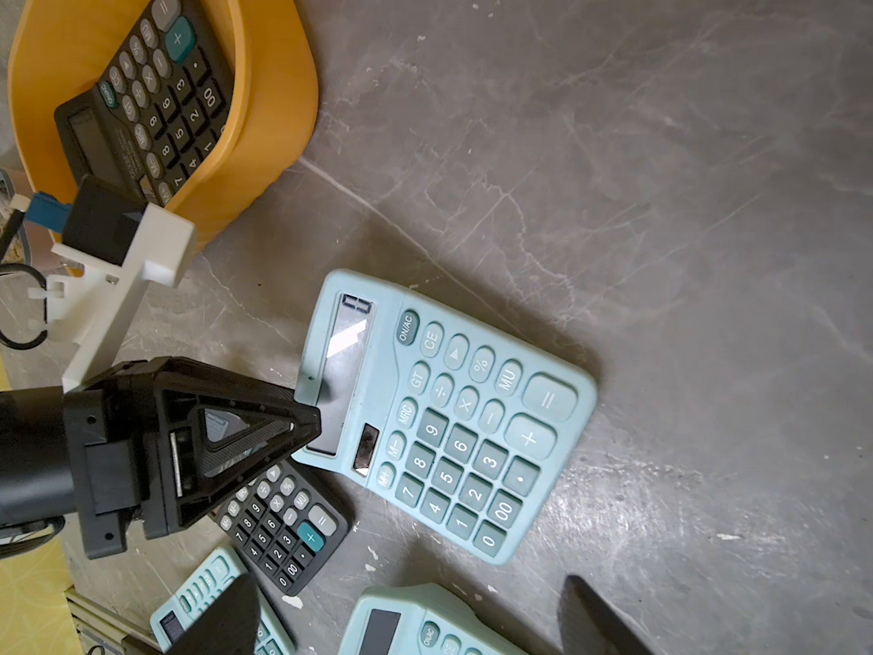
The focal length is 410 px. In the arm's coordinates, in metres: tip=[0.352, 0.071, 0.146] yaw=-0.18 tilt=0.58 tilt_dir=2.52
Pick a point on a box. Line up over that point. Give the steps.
Box: at (275, 93)
Spot straight below the gripper: (536, 421)
Gap right in the picture ≈ -0.129 m
Gap up in the picture ≈ 0.148 m
Picture right, in the arm's axes = (cos(yaw), sin(yaw)) = (cos(-0.18), sin(-0.18)) = (0.984, -0.179)
Picture up, in the arm's axes = (-sin(yaw), cos(yaw)) = (0.179, 0.984)
Move = gap right × picture right + gap up × picture up = -0.129 × (0.984, -0.179) + 0.148 × (0.179, 0.984) = (-0.100, 0.169) m
New position = tip + move = (0.352, 0.071) + (-0.100, 0.169) = (0.252, 0.240) m
Distance to move = √((-0.100)² + 0.169²) = 0.196 m
Lined up before moving (within 0.02 m)? 0.196 ≥ 0.02, so no
